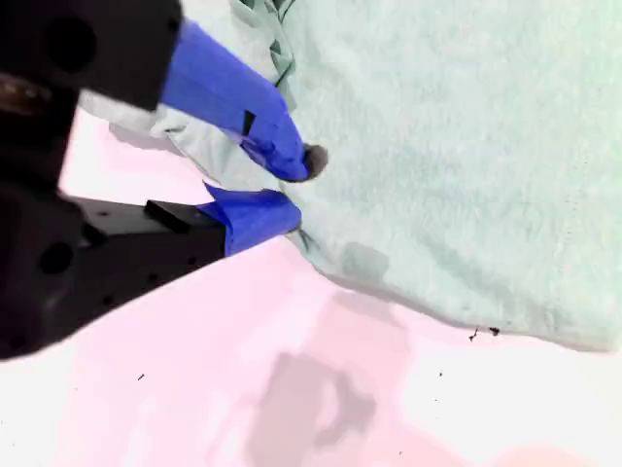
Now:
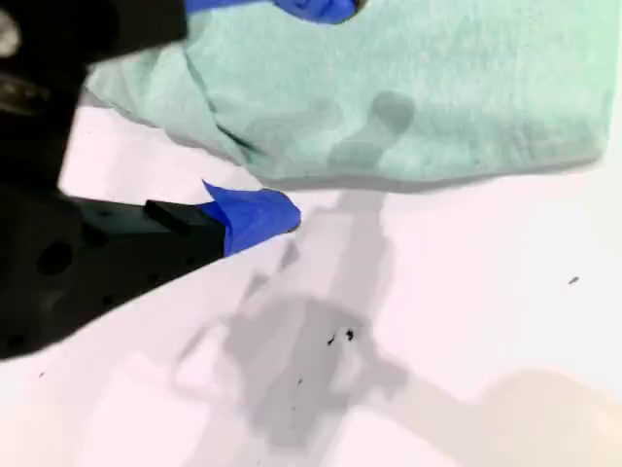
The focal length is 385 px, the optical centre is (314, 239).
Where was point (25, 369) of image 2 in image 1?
[111, 377]
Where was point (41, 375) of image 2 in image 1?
[128, 383]
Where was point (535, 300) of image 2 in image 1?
out of view
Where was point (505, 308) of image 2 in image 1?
out of view
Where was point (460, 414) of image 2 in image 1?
out of view
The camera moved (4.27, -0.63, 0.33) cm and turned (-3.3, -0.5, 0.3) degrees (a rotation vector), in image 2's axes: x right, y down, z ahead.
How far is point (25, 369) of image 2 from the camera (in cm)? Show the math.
Same point in image 1: (111, 377)
Lens distortion: small
Without the rotation = (111, 377) rotated by (3.3, 0.5, -0.3) degrees = (120, 353)
Disparity in x = 120 - 25 = 95 px
Pixels from centre = 120 - 314 = -194 px
Depth = (focal length * move right - pixels from centre * move ahead) / disparity = (385 * 4.27 - (-194) * 0.33) / 95 = (1643.95 - (-64.02)) / 95 = 1707.97 / 95 = 18.0 cm
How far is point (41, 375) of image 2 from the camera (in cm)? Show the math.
Same point in image 1: (128, 383)
Lens distortion: small
Without the rotation = (128, 383) rotated by (3.3, 0.5, -0.3) degrees = (136, 359)
Disparity in x = 136 - 41 = 95 px
Pixels from centre = 136 - 314 = -178 px
Depth = (focal length * move right - pixels from centre * move ahead) / disparity = (385 * 4.27 - (-178) * 0.33) / 95 = (1643.95 - (-58.74)) / 95 = 1702.69 / 95 = 17.9 cm
